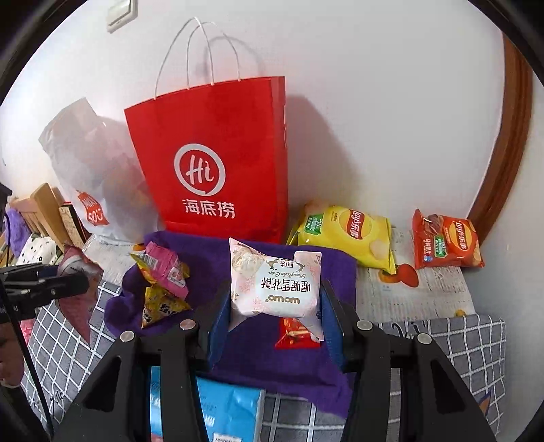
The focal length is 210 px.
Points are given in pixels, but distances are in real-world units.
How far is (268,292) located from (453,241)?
41.0cm

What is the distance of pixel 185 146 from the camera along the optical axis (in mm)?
246

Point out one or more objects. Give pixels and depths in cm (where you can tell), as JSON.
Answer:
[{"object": "pale pink snowflake-pastry packet", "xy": [275, 282], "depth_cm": 10.2}, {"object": "blue pack", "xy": [224, 411]}, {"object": "grey checked tablecloth", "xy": [459, 340]}, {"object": "yellow packet", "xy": [160, 303], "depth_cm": 23.9}, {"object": "small red candy packet", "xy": [292, 335], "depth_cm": 23.0}, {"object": "red paper bag", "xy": [218, 163], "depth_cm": 25.8}]

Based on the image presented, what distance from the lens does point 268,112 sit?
199 millimetres

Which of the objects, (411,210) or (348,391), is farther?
(411,210)

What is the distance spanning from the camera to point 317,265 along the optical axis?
11.5 centimetres

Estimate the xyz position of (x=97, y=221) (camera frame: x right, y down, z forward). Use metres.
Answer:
(-0.376, -0.020, 0.322)

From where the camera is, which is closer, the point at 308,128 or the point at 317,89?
the point at 317,89

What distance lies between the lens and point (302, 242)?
0.33 metres

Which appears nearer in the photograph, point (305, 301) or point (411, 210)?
point (305, 301)

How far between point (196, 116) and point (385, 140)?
0.988 feet

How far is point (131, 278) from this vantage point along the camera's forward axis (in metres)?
0.27

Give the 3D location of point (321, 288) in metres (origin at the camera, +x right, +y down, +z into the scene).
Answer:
(0.024, 0.030, 0.107)

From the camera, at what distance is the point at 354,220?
348mm

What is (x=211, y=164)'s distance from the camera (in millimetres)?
261

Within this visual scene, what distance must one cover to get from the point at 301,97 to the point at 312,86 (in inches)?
1.09

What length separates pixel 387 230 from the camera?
0.34 meters

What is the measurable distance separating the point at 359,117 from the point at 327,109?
0.06m
